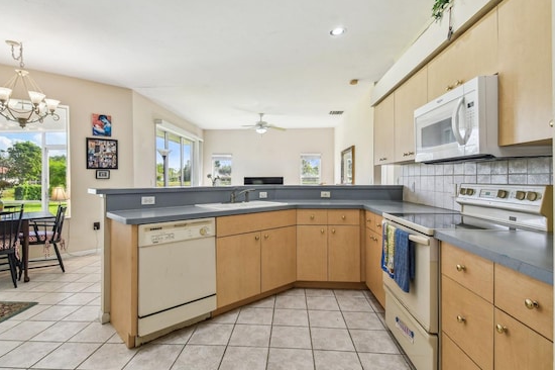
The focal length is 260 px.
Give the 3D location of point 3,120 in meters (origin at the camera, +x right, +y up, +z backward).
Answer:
(-4.06, 0.95, -3.81)

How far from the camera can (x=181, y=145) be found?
6940 mm

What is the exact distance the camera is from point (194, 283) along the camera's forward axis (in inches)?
80.3

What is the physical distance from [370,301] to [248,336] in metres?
1.22

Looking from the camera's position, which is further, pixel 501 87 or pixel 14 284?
pixel 14 284

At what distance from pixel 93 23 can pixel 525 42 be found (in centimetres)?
330

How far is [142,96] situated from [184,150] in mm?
2463

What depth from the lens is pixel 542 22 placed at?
1.13m

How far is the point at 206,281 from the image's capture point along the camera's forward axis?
210 cm

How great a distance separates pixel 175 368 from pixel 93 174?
3586mm

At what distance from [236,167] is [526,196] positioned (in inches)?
285

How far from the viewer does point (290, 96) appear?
4.87 metres

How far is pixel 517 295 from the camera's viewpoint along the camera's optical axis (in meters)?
0.94

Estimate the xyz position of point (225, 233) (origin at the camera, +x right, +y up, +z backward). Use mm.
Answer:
(-436, -398, -2214)

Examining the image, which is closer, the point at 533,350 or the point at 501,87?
the point at 533,350

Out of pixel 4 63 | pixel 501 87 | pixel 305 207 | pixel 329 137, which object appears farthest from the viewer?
pixel 329 137

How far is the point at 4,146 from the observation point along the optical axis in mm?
3849

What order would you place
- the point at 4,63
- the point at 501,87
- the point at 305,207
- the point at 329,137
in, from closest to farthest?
the point at 501,87, the point at 305,207, the point at 4,63, the point at 329,137

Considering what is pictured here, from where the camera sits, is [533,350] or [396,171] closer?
[533,350]

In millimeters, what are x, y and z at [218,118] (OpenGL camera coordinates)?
(-1498, 1684, -6646)

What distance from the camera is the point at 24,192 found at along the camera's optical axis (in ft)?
13.0

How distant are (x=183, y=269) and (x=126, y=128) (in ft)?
11.3

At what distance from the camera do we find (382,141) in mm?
2915
